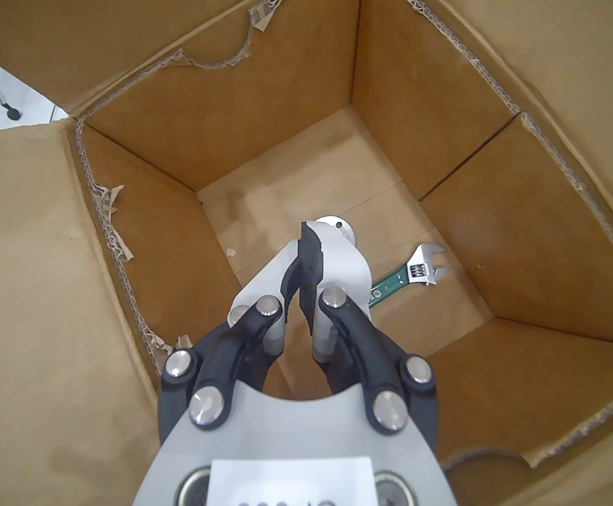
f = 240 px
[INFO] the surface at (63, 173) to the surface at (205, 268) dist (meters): 0.121
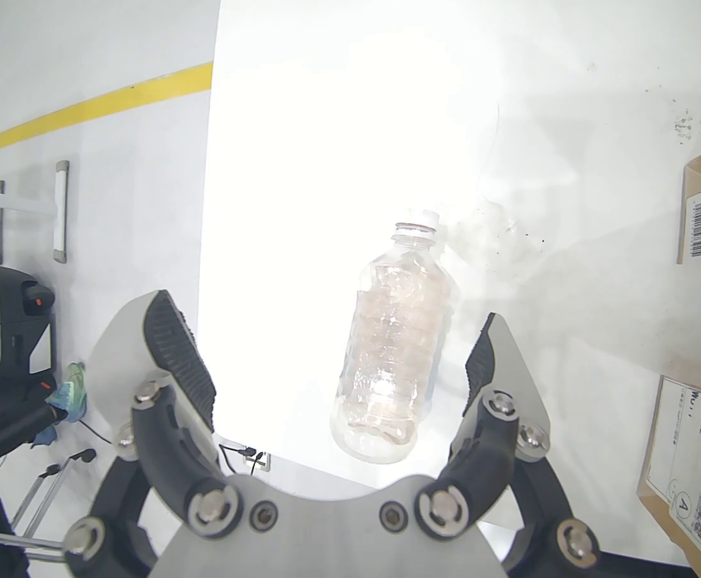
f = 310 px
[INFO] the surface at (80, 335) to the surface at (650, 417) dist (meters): 1.802
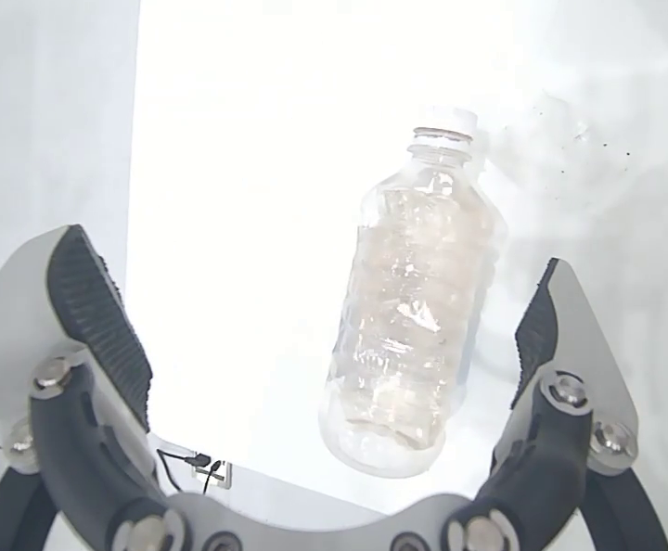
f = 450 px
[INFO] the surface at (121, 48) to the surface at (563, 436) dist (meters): 1.272
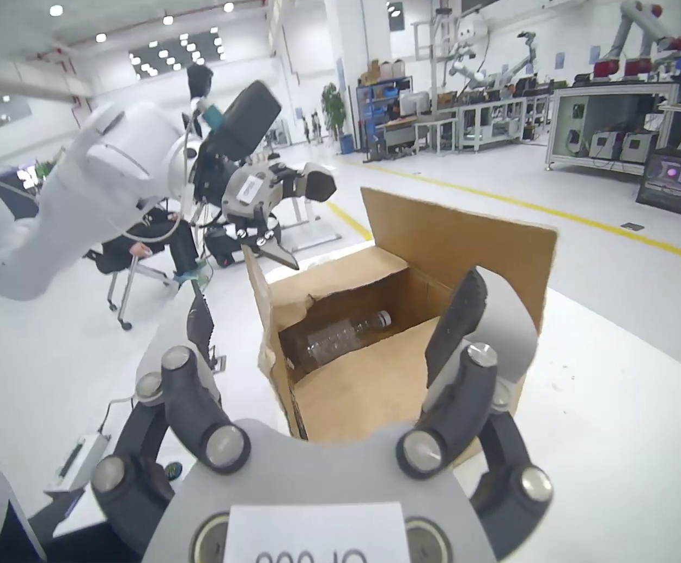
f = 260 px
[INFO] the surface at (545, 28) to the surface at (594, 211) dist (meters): 4.825
